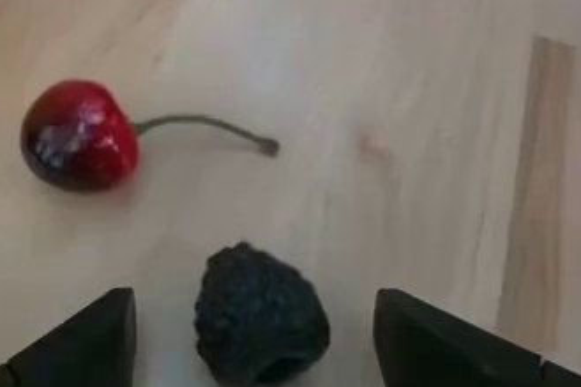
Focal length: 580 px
What planar nudge makes the fingers point straight at the cherry at (80, 135), in m? 0.037 to the left / 0.031 up
How far must I push the gripper forward so the fingertips line up with the cherry at (80, 135), in m? Just the number. 0.015
